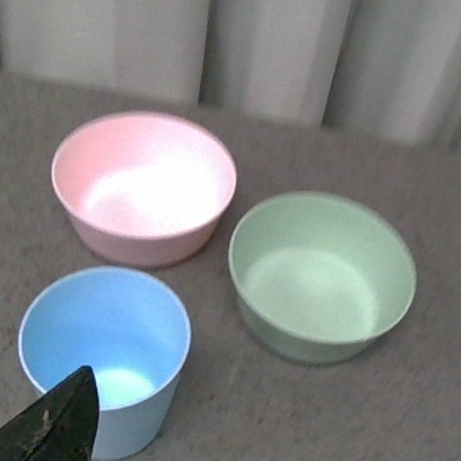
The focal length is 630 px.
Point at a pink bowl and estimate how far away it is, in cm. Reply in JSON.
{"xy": [143, 181], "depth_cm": 46.3}
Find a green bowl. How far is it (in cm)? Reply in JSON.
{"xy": [321, 271], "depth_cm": 43.8}
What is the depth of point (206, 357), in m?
0.379
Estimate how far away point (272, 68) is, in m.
0.531
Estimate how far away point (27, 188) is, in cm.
44.6
